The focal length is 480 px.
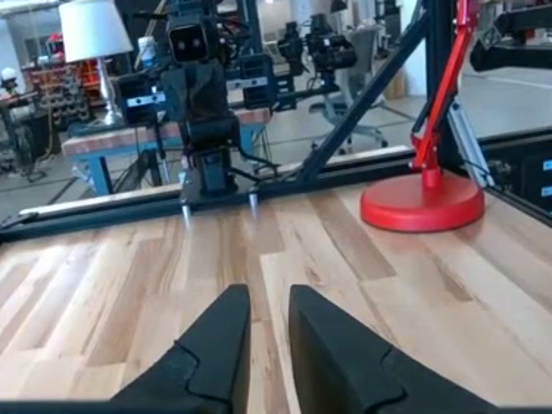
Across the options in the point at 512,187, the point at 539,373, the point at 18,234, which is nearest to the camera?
the point at 539,373

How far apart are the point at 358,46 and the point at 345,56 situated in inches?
9.28

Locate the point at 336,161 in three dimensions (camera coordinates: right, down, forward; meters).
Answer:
(0.103, -0.079, 0.855)

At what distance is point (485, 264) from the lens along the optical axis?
18.99 inches

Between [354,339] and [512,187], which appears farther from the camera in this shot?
[512,187]

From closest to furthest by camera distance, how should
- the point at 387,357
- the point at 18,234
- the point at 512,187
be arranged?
the point at 387,357 < the point at 18,234 < the point at 512,187

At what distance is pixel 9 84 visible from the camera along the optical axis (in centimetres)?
439.8

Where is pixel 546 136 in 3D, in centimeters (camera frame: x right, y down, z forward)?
(44.4, -11.6, 83.2)

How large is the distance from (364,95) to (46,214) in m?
0.575

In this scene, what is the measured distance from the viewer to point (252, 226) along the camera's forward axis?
0.676 metres

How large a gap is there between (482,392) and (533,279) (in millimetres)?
166

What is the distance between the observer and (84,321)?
0.483 meters

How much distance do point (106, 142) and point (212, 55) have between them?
1196 mm

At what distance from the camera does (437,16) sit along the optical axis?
28.36 inches

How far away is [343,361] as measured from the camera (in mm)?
72

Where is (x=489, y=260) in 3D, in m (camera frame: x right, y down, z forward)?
(0.210, 0.053, 0.491)

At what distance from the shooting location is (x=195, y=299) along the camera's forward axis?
1.635 ft

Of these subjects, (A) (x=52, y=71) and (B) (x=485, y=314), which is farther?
(A) (x=52, y=71)

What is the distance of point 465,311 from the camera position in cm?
41.1

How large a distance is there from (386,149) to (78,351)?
2.150ft

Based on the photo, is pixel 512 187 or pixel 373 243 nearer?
pixel 373 243

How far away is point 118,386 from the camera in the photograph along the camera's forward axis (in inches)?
14.73

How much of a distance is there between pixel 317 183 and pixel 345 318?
2.325 ft
